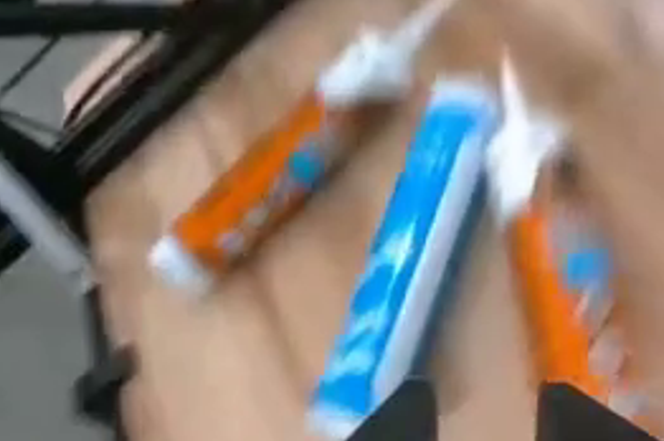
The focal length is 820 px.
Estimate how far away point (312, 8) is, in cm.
66.9
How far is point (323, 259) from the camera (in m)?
0.539
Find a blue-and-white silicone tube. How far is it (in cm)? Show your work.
Position in the image: (368, 366)
Endpoints: (371, 246), (446, 275)
Size in pixels = √((446 − 371)² + (275 − 246)²) = 80 px
Physical size ≈ 4.4 cm
Distance from the camera = focal length × physical size / size in pixels = 820 × 4.4 / 80 = 45.1 cm
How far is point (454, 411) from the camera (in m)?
0.437
